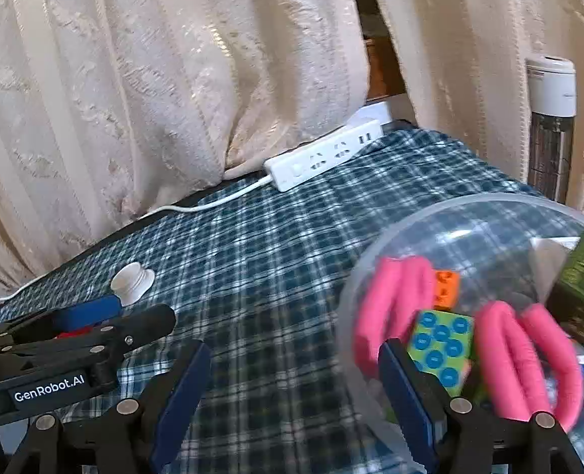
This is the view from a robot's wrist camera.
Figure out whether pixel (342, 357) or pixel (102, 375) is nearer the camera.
Pixel (102, 375).
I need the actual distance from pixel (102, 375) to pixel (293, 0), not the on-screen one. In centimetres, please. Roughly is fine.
40 cm.
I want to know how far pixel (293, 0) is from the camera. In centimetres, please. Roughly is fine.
29 cm.
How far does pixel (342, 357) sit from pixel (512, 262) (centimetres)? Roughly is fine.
16 cm.
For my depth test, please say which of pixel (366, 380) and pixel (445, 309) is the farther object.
Pixel (445, 309).
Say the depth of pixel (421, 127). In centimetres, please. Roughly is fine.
49 cm.
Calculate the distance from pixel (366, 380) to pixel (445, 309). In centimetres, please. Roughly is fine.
8 cm.
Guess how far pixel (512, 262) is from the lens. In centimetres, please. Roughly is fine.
20 cm.
